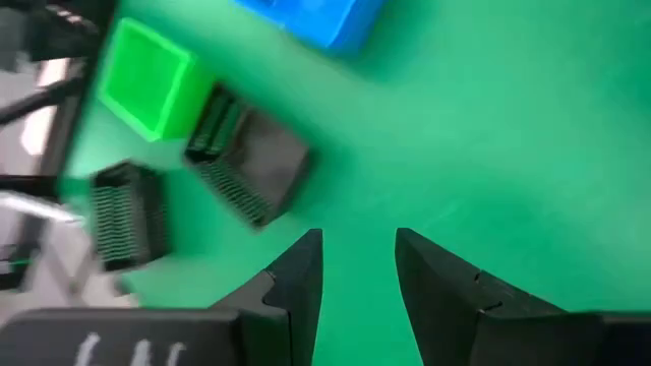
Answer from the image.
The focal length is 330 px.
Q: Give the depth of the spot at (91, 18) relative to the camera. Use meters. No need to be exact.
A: Estimated at 0.55 meters.
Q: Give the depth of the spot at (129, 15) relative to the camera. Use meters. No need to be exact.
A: Estimated at 0.55 meters.
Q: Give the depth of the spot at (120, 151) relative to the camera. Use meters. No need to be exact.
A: Estimated at 0.55 meters.
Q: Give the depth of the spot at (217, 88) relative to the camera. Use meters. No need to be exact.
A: Estimated at 0.39 meters.
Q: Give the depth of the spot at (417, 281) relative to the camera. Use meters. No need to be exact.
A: Estimated at 0.09 meters.
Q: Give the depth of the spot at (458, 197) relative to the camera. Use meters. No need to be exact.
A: Estimated at 0.30 meters.
